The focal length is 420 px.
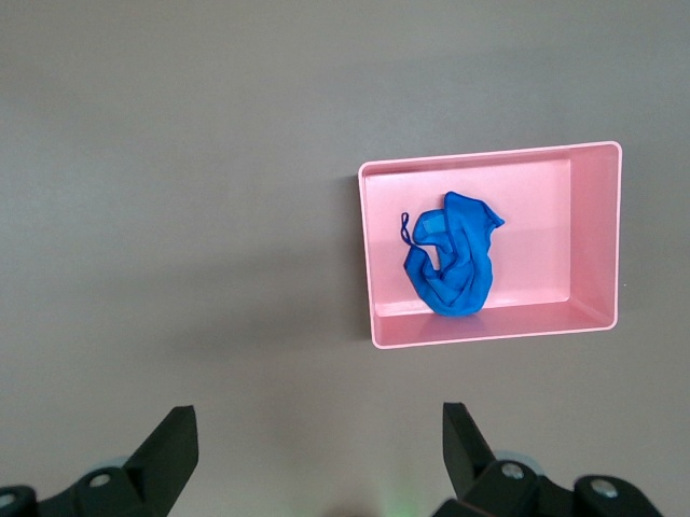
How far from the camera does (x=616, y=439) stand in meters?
0.679

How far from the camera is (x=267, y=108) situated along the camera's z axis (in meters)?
0.592

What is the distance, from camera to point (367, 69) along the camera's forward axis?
58.0 centimetres

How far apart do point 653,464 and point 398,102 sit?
2.358 feet

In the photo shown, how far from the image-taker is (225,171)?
23.99 inches

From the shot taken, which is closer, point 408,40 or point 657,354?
point 408,40

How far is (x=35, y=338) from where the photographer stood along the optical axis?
2.176 feet

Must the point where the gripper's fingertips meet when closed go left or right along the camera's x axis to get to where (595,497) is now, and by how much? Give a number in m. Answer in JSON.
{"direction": "right", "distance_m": 0.067}

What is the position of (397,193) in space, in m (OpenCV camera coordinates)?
(0.073, -0.098, 0.612)

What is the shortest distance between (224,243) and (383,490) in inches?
19.28

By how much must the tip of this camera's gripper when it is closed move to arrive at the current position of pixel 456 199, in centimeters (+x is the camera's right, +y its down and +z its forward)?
(16.5, -14.5, 42.7)

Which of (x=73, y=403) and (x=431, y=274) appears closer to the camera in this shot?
(x=431, y=274)

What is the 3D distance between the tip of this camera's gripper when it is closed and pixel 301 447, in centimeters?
58.9

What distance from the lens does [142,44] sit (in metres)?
0.579

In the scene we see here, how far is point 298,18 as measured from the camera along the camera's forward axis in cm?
56.9

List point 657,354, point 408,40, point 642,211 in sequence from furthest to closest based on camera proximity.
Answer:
point 657,354 → point 642,211 → point 408,40

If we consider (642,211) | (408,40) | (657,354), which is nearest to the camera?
(408,40)

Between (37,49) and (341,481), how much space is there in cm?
80.6

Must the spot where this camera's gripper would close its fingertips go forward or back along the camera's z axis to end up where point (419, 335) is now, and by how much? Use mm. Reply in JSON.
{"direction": "forward", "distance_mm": 417}

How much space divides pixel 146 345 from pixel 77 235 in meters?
0.199

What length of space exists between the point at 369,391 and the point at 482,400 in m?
0.183

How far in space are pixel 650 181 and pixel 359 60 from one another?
17.94 inches

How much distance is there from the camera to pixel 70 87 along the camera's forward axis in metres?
0.591

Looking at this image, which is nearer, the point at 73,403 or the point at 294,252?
the point at 294,252

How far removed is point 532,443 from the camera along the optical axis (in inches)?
26.89

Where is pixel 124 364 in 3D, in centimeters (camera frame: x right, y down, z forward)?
(-36.1, 16.9, 66.9)

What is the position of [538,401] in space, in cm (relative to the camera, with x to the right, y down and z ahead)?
(30.8, 22.8, 66.9)
